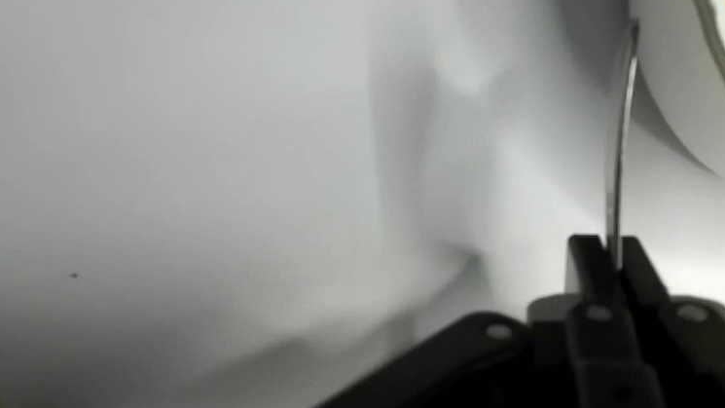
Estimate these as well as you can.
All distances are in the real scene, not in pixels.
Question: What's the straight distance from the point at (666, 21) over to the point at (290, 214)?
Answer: Best guess: 10.8 centimetres.

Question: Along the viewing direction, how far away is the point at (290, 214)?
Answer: Around 18.0 centimetres.

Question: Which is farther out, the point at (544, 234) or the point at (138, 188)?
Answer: Probably the point at (544, 234).

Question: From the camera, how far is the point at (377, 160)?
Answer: Maybe 18.9 centimetres.

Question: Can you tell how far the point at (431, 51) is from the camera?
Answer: Close to 19.7 centimetres.

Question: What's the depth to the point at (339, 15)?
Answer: It's roughly 19.0 centimetres from the lens.

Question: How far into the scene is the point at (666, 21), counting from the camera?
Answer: Around 17.7 centimetres.

